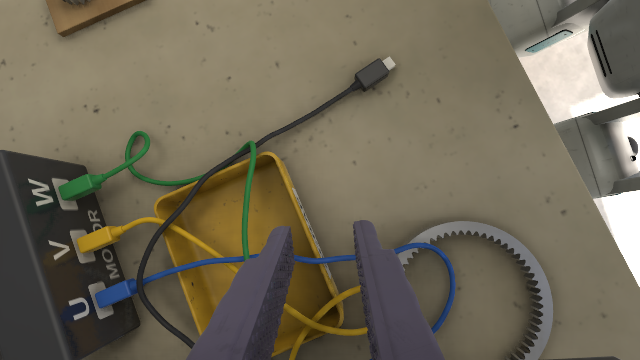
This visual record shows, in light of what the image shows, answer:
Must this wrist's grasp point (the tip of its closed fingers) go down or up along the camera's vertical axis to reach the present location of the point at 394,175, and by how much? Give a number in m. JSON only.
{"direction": "up", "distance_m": 0.041}

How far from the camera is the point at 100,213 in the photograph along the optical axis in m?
0.318

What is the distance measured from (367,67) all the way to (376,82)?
1.6 cm

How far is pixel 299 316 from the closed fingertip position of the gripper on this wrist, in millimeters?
81

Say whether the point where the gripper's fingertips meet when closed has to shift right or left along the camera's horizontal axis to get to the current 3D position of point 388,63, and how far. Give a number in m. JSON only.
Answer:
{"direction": "right", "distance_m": 0.060}

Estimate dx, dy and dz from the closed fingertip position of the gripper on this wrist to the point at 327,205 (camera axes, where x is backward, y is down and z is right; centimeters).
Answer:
(-10.7, -1.4, 0.5)

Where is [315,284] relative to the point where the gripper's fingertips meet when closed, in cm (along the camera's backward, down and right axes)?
(-9.7, 5.4, -0.6)

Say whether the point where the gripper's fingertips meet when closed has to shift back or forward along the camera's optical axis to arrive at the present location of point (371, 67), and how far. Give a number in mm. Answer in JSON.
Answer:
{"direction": "forward", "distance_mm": 105}

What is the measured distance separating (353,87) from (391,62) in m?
0.042

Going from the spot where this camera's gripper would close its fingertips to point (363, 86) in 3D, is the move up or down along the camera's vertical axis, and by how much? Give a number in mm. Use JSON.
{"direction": "up", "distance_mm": 121}

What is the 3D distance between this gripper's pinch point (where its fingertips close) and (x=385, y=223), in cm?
11.7

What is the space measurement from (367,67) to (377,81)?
0.015 metres

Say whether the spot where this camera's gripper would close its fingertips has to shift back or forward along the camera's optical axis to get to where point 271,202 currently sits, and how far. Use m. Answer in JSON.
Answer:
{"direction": "forward", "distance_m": 0.107}

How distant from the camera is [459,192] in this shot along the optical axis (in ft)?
1.006

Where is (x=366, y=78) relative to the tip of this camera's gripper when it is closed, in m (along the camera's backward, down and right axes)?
(-0.105, -0.128, 0.040)

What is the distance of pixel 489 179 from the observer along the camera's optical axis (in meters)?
0.306

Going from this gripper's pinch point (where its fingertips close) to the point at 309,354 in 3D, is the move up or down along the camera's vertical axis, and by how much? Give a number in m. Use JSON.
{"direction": "down", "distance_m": 0.115}

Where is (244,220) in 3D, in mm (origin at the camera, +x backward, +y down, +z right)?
(-257, 30, -56)

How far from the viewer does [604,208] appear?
3.482ft

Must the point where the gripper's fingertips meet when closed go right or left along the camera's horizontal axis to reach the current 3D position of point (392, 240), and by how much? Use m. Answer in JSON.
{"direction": "right", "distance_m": 0.062}
